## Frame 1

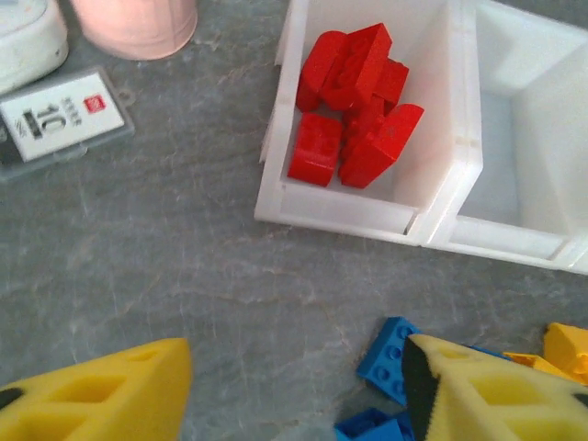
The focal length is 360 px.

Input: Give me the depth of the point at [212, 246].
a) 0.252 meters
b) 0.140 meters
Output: a
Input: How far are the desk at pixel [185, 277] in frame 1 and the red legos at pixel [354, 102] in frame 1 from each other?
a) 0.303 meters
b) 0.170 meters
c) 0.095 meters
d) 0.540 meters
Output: b
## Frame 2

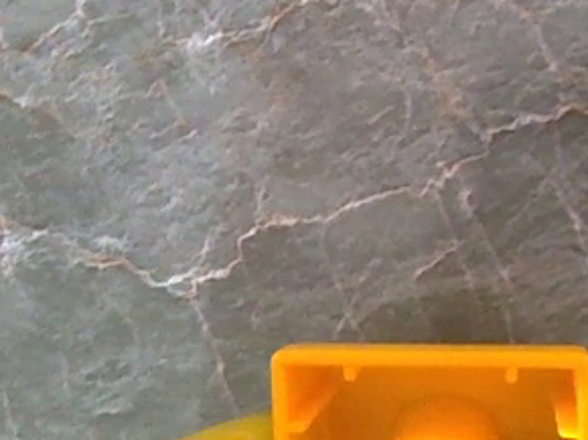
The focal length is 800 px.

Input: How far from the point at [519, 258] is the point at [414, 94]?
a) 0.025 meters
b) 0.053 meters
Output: a
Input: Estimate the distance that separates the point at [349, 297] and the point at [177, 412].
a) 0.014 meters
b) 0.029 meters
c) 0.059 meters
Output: b
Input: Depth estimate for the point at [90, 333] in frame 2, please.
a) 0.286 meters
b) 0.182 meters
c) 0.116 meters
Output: c
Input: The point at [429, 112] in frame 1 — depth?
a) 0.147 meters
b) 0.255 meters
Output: b
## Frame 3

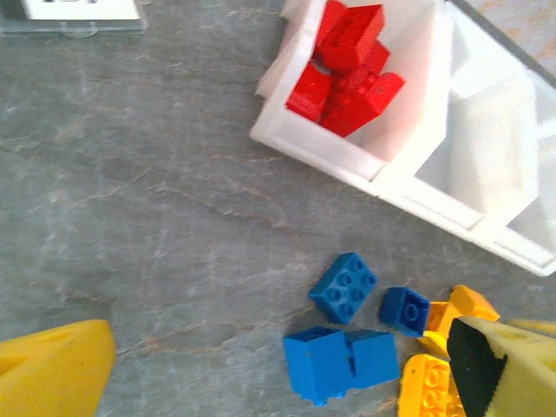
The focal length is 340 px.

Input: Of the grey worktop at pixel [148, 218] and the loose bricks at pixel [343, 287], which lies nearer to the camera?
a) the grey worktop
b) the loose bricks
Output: a
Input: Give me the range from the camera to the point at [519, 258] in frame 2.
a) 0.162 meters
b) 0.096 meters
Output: b
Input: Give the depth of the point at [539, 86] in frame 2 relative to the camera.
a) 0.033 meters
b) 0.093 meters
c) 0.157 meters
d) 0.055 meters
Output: b
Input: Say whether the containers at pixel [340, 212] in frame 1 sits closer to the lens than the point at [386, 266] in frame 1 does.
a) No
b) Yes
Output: b
